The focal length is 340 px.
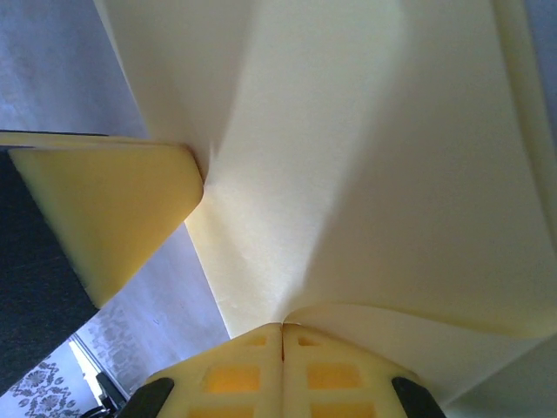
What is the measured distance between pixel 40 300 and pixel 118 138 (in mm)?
55

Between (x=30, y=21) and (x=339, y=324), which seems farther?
(x=30, y=21)

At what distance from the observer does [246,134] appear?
79mm

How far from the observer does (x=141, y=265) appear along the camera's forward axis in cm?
7.8

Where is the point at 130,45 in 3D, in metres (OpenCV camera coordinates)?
(-0.043, -0.049, 0.100)

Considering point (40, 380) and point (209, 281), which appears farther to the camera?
point (40, 380)

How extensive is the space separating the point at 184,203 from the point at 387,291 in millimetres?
54

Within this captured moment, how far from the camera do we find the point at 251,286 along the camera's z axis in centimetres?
10.3

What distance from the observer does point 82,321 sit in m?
0.070

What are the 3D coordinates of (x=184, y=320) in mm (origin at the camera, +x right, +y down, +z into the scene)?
(-43, 49, 156)

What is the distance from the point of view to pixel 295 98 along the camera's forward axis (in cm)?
6.6

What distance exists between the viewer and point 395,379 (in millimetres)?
63

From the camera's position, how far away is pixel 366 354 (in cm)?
7.3

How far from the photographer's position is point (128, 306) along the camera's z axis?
0.222 meters

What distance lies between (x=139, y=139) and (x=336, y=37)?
7.2 centimetres

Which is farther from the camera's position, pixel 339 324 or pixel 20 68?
pixel 20 68

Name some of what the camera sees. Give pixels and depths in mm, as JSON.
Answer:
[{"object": "sheet", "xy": [348, 174], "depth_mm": 64}]

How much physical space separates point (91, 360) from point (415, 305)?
0.544 m
